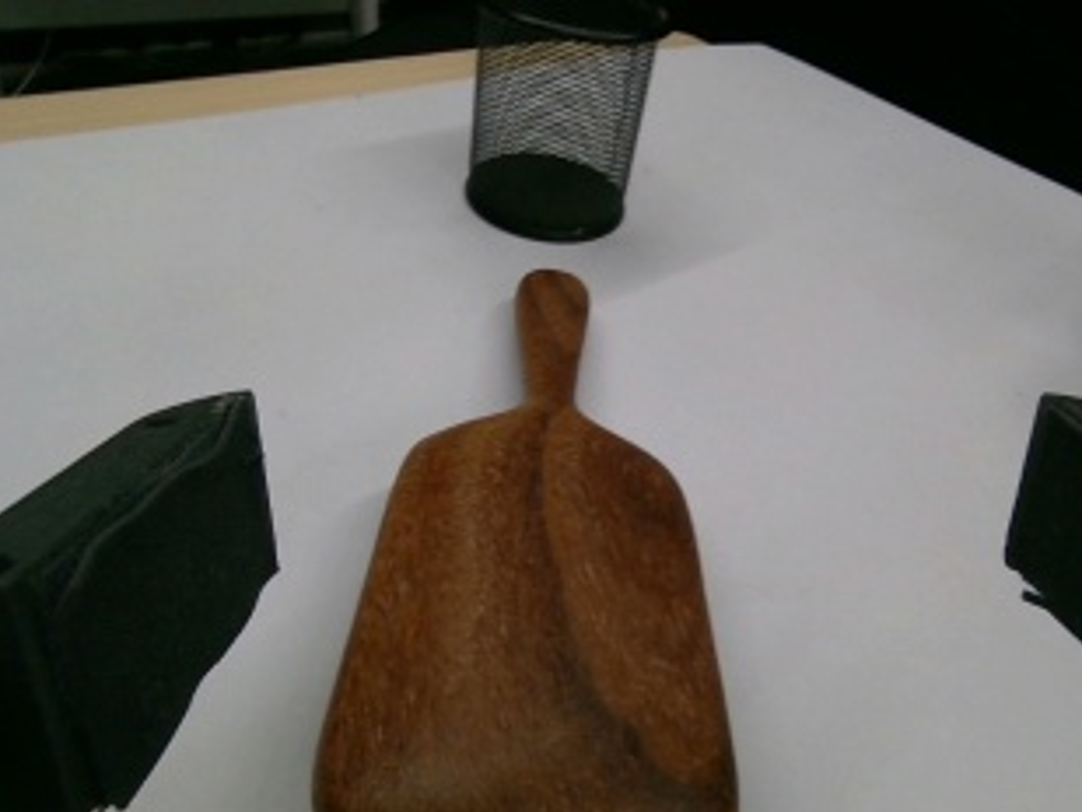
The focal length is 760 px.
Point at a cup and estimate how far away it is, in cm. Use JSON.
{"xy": [565, 117], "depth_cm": 32.8}
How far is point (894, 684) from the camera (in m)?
0.23
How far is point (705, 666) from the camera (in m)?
0.17
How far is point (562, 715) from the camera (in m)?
0.15
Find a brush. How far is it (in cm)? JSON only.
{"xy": [530, 614], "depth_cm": 16.5}
